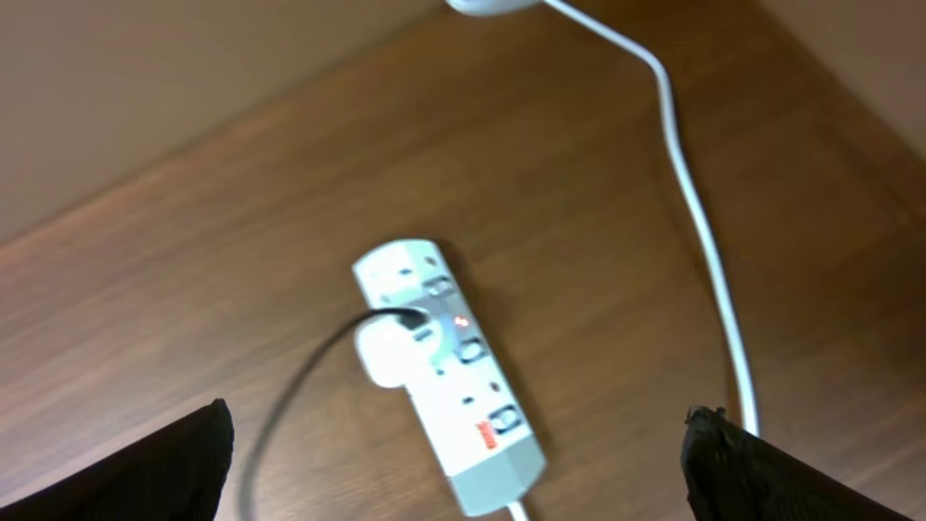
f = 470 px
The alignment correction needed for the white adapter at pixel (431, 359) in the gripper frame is 2cm left and 12cm down.
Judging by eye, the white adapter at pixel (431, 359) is 32cm from the camera.
